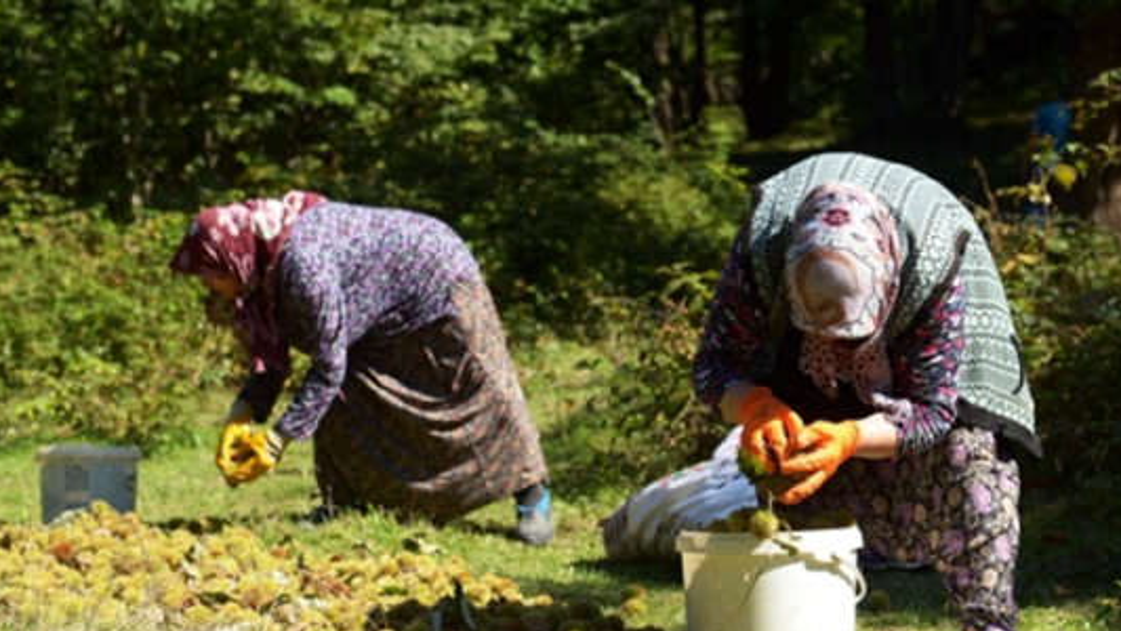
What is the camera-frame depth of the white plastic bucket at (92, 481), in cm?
610.5
